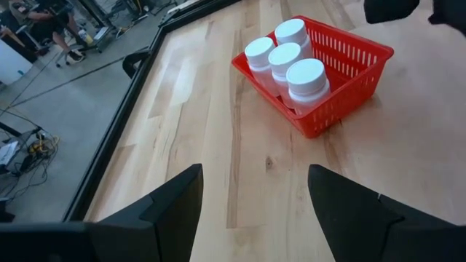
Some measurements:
**Question:** Fill the blank with right or left so the sentence is incorrect for the camera view: 'The gripper is not to the ___ of the cap at x=285, y=54.'
**Answer:** left

**Question:** If this photo were printed on thin paper and viewed from the front, which side would the red basket at x=353, y=57 be on, left or right?
**Answer:** right

